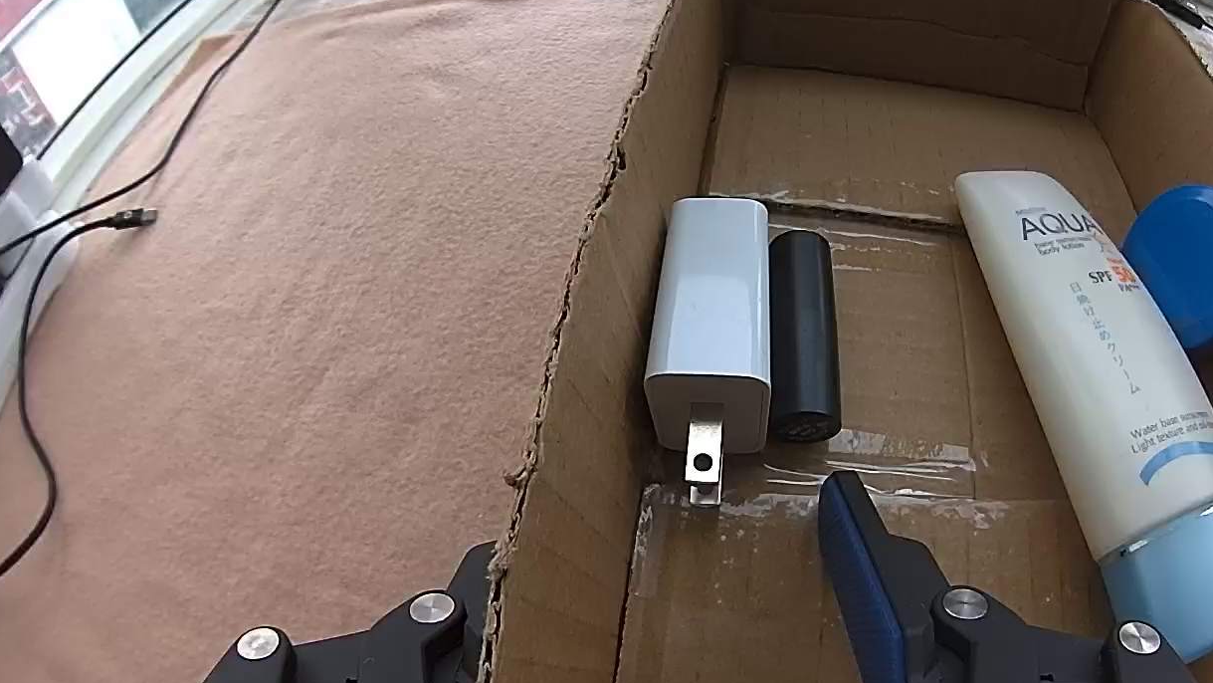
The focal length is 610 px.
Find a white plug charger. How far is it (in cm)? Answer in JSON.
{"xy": [707, 371], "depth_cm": 10.9}
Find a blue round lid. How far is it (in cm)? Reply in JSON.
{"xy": [1194, 246], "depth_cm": 12.7}
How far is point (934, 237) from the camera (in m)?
0.172
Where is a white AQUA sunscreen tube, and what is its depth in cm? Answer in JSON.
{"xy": [1144, 461], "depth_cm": 9.8}
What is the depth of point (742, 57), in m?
0.218
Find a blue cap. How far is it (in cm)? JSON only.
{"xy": [1178, 569], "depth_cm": 8.6}
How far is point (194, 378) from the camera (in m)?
0.157
